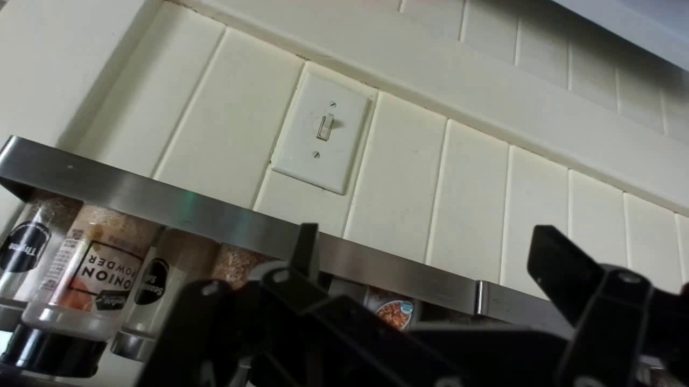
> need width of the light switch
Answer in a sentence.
Edge to edge, the light switch spans 70 millimeters.
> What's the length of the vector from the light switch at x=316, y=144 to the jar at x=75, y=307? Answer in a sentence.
The straight-line distance between the light switch at x=316, y=144 and the jar at x=75, y=307 is 225 millimeters.
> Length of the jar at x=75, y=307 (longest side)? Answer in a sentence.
The longest visible dimension of the jar at x=75, y=307 is 68 millimeters.
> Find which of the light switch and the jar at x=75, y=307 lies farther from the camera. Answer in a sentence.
Comparing how far the light switch and the jar at x=75, y=307 are from the camera, the farther is the light switch.
